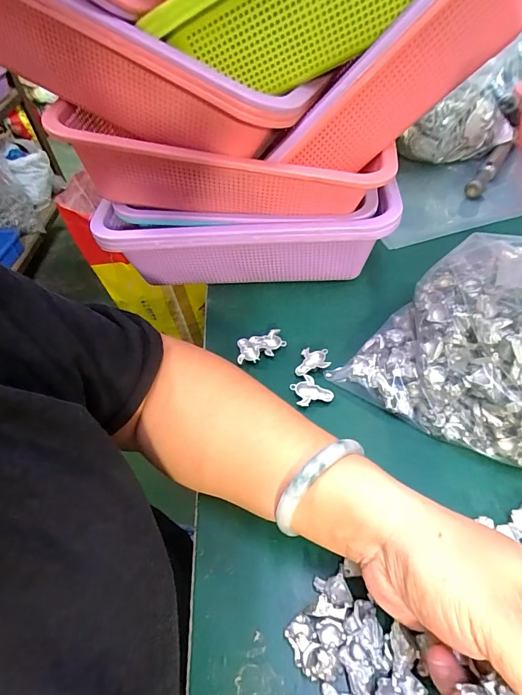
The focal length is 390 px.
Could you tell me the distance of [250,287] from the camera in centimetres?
44.4

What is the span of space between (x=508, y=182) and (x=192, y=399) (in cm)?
55.6

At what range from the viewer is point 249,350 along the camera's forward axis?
0.376m

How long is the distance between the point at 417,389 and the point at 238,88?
0.838ft

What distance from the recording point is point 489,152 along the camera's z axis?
58.2cm

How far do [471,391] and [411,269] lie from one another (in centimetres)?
21.6

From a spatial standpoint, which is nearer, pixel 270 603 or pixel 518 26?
pixel 270 603

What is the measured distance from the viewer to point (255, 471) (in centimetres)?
23.9

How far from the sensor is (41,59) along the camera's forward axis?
0.999ft

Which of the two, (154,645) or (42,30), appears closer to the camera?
(154,645)

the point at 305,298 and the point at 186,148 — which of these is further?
the point at 305,298

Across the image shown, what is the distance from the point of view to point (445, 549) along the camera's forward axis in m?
0.171

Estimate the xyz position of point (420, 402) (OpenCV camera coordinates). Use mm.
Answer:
(130, 45, 321)

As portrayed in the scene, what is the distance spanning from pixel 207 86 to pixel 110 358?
190 millimetres

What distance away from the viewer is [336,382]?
0.348m

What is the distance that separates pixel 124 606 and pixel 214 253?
11.51 inches

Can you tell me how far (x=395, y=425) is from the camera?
0.320m

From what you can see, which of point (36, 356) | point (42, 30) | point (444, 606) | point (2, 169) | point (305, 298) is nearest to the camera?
point (444, 606)

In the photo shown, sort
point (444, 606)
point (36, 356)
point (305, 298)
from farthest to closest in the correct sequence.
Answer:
point (305, 298)
point (36, 356)
point (444, 606)

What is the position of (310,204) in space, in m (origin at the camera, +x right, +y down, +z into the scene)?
(0.045, -0.131, 0.357)

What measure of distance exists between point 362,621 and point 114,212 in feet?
1.286

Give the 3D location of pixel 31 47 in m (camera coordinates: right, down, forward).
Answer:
(-0.174, -0.227, 0.296)

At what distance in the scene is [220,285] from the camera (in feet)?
1.461
